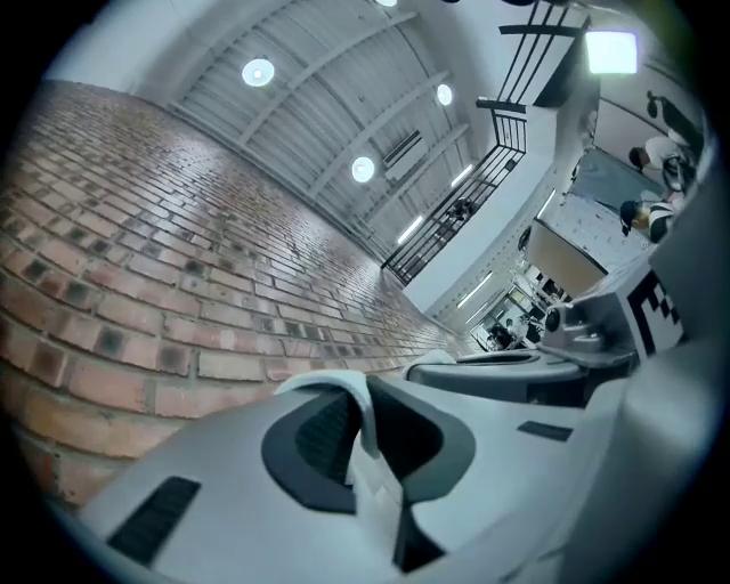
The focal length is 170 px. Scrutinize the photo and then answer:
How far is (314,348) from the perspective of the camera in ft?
1.47

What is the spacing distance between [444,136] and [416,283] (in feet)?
16.88

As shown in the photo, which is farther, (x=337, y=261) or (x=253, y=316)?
(x=337, y=261)

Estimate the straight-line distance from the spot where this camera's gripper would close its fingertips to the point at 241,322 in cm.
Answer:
35.4

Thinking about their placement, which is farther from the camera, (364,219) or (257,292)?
(364,219)

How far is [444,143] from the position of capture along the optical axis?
13.732 feet

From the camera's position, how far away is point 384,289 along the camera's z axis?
6.622 ft

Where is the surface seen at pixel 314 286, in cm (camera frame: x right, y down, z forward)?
(-21.6, -0.4, 72.9)

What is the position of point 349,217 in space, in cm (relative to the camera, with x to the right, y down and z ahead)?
(-42.1, -204.7, 476.4)

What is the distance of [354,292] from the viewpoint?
3.516 feet

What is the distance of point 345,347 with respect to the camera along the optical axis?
1.818 feet

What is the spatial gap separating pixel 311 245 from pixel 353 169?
9.585 feet

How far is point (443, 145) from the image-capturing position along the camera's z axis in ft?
13.75

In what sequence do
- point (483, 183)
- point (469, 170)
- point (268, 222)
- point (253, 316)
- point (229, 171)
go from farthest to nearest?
1. point (469, 170)
2. point (483, 183)
3. point (229, 171)
4. point (268, 222)
5. point (253, 316)

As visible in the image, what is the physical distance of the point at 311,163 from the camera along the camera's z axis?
3442 mm

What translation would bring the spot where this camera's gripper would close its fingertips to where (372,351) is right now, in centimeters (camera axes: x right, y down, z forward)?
(2.5, 20.3, 55.2)

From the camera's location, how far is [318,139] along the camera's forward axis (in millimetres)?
3131

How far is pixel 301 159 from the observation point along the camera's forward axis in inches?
128.43

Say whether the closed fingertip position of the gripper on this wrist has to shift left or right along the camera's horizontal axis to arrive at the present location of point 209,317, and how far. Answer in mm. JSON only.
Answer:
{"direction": "left", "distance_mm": 314}

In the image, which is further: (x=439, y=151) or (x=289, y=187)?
(x=439, y=151)

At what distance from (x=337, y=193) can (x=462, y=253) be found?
3368mm

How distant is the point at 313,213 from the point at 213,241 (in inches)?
98.88

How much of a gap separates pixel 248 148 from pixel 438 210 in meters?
4.19

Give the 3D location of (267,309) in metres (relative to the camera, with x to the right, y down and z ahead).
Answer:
(-0.257, 0.058, 0.420)

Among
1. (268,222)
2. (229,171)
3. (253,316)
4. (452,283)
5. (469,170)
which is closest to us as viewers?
(253,316)

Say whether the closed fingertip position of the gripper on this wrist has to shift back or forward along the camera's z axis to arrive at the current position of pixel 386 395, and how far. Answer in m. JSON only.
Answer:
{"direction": "back", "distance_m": 0.031}

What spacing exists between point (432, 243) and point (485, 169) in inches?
93.44
